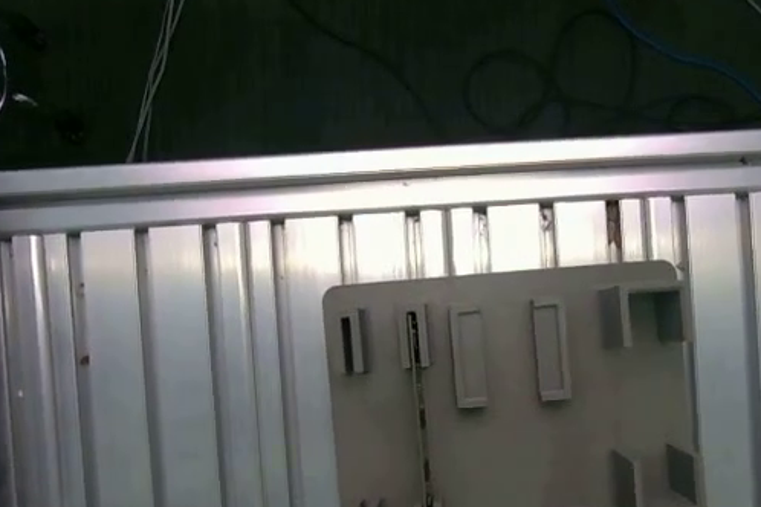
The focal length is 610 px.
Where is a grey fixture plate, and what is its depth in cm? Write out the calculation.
Pixel: (556, 397)
Opposite edges: (338, 470), (693, 441)
Span in pixels = √((693 − 338)² + (470 − 441)²) = 356 px
True span ≈ 20.7 cm
Depth = focal length × true span / span in pixels = 610 × 20.7 / 356 = 35.5 cm
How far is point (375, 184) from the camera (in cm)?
35.7
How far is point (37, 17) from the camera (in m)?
1.165
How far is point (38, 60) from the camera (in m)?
1.164
